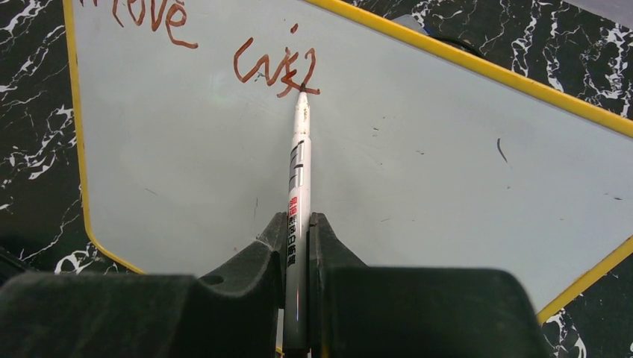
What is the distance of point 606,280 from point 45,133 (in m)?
0.668

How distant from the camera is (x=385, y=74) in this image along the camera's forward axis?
158mm

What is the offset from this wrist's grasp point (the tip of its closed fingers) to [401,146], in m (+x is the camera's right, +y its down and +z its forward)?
(0.054, -0.037, 0.025)

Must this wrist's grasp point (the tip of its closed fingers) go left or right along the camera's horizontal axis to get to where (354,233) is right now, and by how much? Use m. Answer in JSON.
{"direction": "right", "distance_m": 0.032}

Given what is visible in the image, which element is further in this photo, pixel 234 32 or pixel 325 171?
pixel 325 171

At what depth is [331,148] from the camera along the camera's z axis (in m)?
0.187

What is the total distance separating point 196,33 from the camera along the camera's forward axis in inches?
7.08

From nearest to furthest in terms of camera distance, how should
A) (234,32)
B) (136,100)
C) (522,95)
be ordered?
(522,95), (234,32), (136,100)

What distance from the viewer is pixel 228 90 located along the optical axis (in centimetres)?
19.0

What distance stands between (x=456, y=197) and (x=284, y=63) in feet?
0.387

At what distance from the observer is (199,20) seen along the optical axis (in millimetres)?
176

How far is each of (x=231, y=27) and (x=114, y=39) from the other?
84 millimetres

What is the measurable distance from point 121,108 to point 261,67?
11.6 centimetres

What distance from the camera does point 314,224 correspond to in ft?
0.402

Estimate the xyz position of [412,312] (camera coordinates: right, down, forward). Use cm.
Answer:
(0.9, 1.3, 3.1)

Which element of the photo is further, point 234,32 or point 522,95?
point 234,32

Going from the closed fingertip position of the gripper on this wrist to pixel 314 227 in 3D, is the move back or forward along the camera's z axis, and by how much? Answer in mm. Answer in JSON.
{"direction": "back", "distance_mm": 30}

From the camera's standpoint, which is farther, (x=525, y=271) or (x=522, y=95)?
(x=525, y=271)

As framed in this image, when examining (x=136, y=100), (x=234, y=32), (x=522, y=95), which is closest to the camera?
(x=522, y=95)

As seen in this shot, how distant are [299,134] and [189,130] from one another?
94mm

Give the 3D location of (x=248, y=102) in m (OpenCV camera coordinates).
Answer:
(-0.040, -0.047, 0.191)

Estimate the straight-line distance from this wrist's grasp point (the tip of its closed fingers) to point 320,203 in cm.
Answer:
6.0

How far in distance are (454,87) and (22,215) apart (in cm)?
42.9

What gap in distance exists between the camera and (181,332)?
30 mm

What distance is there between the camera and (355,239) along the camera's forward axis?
21.1 cm

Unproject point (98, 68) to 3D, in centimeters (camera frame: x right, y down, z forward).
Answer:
(-14.6, -7.6, 21.4)

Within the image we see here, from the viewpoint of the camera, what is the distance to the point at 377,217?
0.199 meters
